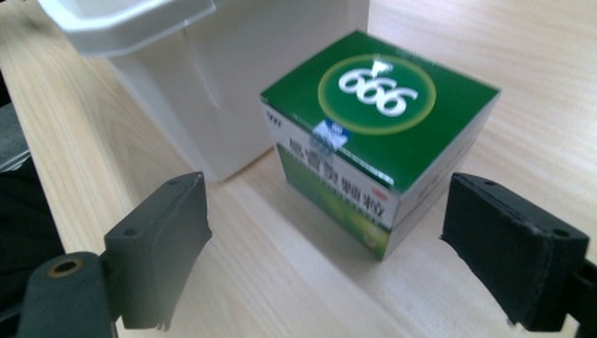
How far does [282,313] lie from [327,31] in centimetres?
16.8

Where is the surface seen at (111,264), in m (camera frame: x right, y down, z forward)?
(-0.040, 0.020, 0.065)

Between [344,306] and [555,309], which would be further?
[344,306]

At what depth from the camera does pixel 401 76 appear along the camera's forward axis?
0.149m

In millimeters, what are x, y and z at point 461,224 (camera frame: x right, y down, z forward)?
(48, 16, 89)

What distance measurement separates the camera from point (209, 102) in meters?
0.164

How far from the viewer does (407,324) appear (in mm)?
156

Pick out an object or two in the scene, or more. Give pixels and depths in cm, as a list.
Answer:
- white bin (211, 78): 15.5 cm
- green box (383, 127): 13.2 cm

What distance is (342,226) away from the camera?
0.614 ft

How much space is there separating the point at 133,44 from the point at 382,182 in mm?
109

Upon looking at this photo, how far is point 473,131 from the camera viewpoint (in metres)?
0.145

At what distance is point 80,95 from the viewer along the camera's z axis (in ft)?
1.036

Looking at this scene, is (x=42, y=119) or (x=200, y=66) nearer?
(x=200, y=66)

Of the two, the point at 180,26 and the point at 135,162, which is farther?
the point at 135,162

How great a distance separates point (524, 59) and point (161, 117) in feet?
0.930

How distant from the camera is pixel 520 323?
0.229 ft

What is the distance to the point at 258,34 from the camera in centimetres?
15.7

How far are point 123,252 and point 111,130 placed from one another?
10.12 inches
